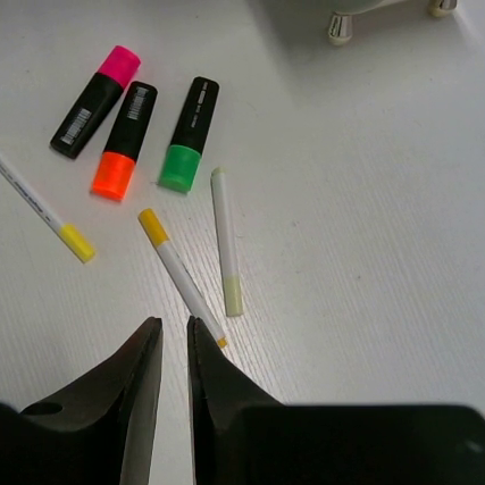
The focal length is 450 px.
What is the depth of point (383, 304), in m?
0.37
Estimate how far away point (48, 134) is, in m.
0.36
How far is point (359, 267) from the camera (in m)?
0.38
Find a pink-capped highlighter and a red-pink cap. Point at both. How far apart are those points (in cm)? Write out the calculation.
Pink-capped highlighter: at (103, 91), depth: about 36.0 cm
Red-pink cap: at (120, 65), depth: about 36.7 cm
Offset in the image plane: about 2.8 cm
Depth offset = 36.7 - 36.0 = 0.7 cm
Total distance = sqrt(offset in the image plane^2 + depth offset^2) = sqrt(2.8^2 + 0.7^2) = 2.9 cm
